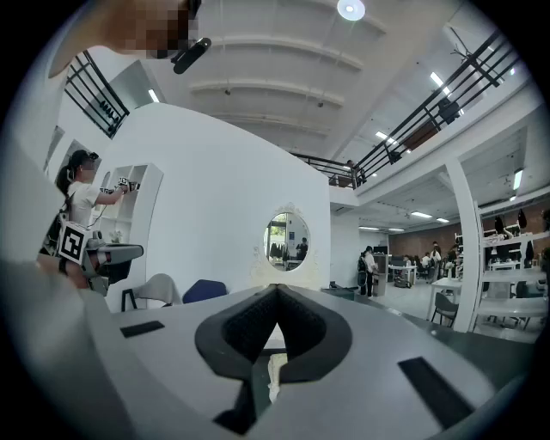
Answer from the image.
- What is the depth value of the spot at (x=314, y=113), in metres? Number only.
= 3.82
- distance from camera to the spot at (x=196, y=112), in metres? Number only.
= 1.36
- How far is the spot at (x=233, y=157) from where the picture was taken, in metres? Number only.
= 1.30
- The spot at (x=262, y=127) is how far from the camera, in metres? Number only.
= 4.62
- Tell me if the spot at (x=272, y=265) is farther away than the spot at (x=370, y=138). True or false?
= False
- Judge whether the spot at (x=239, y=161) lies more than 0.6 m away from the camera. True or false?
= True
